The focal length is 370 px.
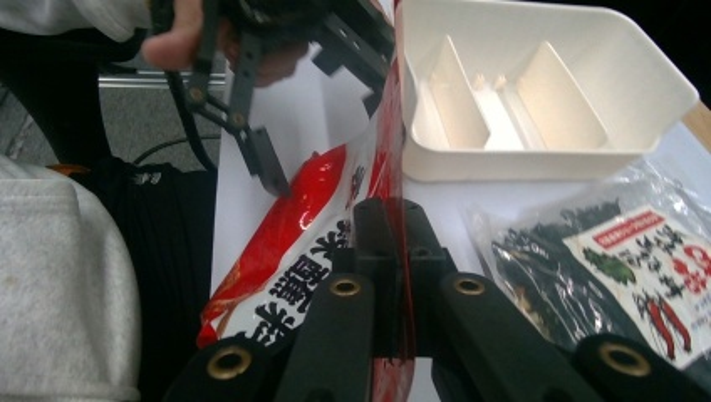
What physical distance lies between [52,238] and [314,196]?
17.4cm

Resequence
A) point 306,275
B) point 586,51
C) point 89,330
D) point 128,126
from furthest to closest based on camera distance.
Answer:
1. point 128,126
2. point 586,51
3. point 89,330
4. point 306,275

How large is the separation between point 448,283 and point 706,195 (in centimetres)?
43.2

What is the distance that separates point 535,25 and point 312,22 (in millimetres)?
250

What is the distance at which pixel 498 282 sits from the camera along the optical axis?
0.837ft

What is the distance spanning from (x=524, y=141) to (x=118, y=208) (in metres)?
0.402

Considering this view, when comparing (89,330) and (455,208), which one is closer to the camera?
(89,330)

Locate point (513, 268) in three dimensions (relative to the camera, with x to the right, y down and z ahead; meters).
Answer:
(0.111, 0.048, 0.253)

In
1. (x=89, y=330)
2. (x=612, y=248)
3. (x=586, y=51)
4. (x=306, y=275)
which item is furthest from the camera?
(x=586, y=51)

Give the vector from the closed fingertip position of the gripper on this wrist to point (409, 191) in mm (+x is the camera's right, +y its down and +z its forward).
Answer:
(38, -14, 196)

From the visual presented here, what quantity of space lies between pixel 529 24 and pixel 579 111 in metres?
0.096

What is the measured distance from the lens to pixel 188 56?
196 mm

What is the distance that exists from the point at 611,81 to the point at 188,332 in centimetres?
45.2

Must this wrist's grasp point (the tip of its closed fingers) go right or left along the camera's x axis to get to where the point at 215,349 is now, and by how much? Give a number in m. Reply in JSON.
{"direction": "left", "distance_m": 0.031}

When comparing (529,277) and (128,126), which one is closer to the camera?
(529,277)

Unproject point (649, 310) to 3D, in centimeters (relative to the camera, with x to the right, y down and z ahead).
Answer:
(19.5, 7.3, 24.0)

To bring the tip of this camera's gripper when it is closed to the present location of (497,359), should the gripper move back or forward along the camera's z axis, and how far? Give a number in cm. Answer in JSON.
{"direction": "back", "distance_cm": 6.1}

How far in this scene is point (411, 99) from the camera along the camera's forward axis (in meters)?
0.271

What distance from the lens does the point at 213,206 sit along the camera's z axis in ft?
1.241

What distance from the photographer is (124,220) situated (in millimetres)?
349

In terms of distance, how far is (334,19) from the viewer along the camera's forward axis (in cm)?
20.3

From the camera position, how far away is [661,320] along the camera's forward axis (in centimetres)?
23.8

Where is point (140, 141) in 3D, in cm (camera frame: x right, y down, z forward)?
(-67.0, -18.5, 113.1)

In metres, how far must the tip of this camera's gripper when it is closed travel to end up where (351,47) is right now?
0.138

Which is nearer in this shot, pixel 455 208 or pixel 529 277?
pixel 529 277

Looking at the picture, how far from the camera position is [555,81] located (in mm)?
345

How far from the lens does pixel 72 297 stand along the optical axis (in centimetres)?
23.0
